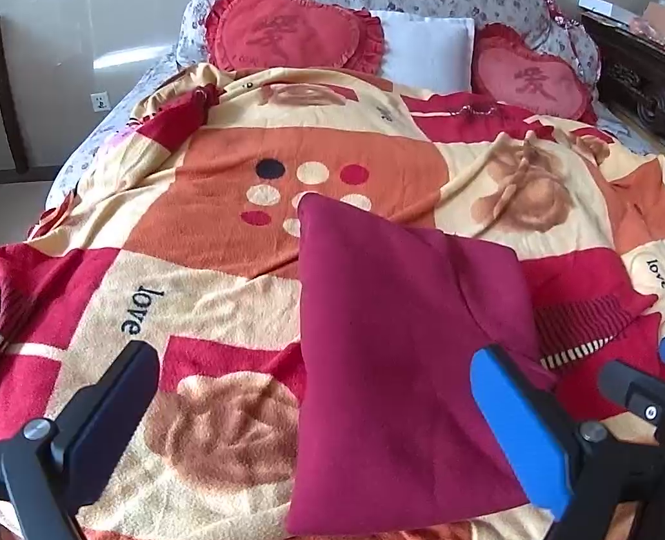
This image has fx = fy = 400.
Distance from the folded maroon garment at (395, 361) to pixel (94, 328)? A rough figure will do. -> 9in
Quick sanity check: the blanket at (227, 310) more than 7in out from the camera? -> yep
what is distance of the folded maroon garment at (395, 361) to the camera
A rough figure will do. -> 10in
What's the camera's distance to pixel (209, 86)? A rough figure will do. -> 24in
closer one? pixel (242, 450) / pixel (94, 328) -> pixel (242, 450)
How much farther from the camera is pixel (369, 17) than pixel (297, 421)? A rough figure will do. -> 22in
